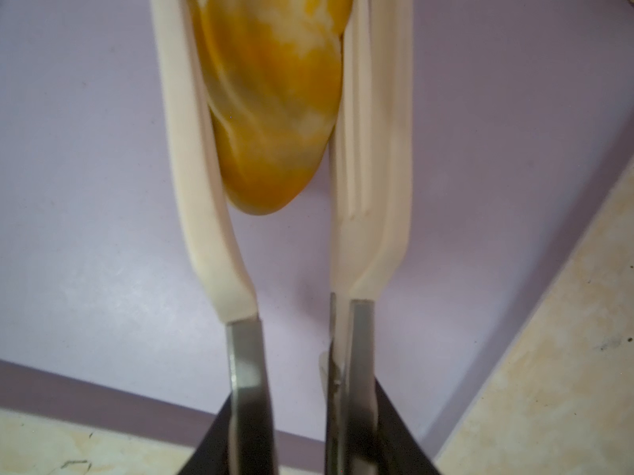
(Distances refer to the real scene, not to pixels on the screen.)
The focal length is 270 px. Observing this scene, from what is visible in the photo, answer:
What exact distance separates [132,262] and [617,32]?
0.809 ft

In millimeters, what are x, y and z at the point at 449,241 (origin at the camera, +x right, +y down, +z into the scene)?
(69, 2, 143)

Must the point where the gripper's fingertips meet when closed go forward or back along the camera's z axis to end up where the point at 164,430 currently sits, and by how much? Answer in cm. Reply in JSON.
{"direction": "forward", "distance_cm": 2.5}

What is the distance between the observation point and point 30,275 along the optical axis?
0.314 ft

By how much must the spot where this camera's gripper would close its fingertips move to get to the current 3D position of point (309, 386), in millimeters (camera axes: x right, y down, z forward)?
(2, 27, 51)

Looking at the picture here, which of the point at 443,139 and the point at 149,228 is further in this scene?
the point at 443,139

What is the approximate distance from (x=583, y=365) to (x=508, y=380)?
0.07m

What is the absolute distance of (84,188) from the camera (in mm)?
93

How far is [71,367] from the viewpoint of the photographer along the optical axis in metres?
0.11

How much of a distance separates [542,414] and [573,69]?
0.22m

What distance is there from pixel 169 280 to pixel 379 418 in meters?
0.09

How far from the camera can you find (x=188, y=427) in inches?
4.99

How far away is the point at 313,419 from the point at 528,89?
19.4cm

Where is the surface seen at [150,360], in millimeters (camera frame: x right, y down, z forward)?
(-76, 52, 118)

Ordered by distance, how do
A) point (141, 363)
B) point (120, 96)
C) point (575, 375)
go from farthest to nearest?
1. point (575, 375)
2. point (141, 363)
3. point (120, 96)

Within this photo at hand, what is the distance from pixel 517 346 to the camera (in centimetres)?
18.7

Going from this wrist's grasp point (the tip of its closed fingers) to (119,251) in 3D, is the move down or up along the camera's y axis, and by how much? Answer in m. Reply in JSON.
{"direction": "up", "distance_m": 0.043}

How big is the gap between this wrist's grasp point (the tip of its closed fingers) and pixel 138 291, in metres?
0.07

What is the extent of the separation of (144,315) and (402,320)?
127mm

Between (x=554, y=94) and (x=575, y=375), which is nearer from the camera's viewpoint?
(x=554, y=94)

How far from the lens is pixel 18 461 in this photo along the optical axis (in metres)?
0.12

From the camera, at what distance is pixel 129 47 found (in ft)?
0.28

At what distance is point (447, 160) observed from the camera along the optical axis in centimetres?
13.0

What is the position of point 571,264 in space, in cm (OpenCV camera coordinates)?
(16.3, 1.6, 18.0)

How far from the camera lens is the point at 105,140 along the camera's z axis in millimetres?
91

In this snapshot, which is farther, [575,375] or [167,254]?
[575,375]

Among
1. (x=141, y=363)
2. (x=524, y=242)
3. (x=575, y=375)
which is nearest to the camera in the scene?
(x=141, y=363)
